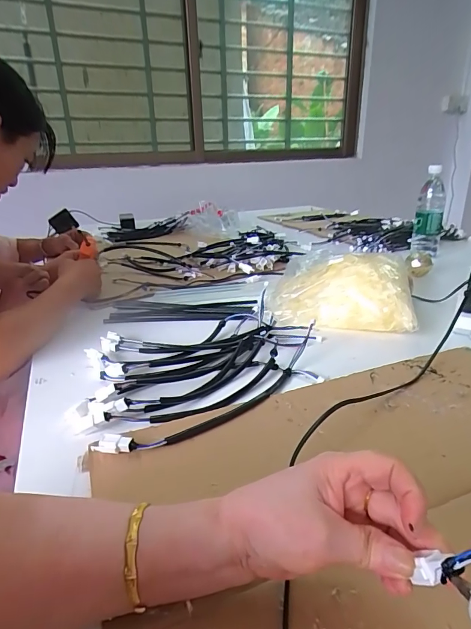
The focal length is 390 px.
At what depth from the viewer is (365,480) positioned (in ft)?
0.76

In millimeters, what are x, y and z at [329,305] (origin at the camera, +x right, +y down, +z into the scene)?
(155, -14, 645)

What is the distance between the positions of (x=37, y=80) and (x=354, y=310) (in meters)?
2.34

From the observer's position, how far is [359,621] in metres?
0.24

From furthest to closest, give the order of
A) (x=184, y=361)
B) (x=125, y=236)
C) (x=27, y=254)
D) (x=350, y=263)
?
(x=125, y=236) > (x=27, y=254) > (x=350, y=263) > (x=184, y=361)

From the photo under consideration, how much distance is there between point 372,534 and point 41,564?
0.19 metres

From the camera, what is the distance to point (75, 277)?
778mm

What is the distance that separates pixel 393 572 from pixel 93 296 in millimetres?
715

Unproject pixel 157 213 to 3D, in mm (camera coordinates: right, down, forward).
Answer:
(-439, -572, 2204)

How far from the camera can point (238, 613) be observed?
9.74 inches

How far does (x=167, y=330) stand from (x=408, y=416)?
41.5 cm

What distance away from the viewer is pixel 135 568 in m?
0.23

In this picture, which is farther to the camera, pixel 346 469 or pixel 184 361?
pixel 184 361

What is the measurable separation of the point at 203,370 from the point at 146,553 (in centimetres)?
29.2

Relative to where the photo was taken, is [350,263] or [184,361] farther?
[350,263]

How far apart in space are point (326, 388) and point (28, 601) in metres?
0.35

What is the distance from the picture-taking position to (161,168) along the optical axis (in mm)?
2061

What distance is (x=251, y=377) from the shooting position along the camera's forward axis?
49.9cm

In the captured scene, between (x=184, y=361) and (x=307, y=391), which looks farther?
(x=184, y=361)

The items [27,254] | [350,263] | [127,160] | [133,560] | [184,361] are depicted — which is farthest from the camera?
[127,160]

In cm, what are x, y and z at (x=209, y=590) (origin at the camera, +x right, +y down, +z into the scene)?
(-1.6, 16.7, 23.7)

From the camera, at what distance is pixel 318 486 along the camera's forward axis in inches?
9.15

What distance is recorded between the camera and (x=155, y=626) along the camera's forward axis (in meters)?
0.24
